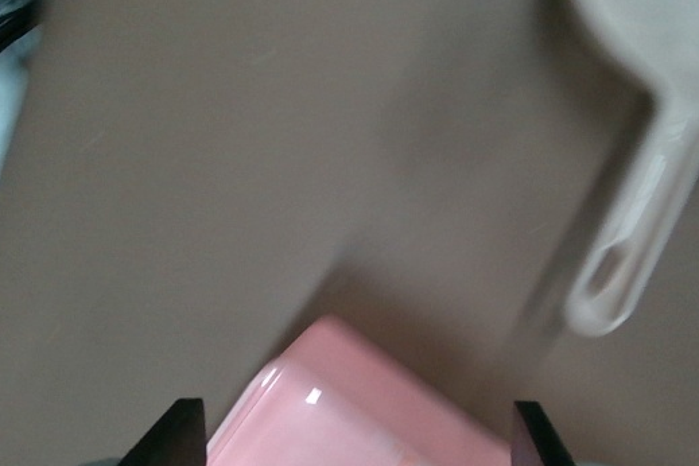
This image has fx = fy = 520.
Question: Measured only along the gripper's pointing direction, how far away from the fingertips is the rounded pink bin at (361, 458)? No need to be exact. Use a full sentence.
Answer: Measured along the approach axis, the fingertips are short of the rounded pink bin at (361, 458) by 0.23 m.

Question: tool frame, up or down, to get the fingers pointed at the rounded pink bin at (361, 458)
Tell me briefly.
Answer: Move down.

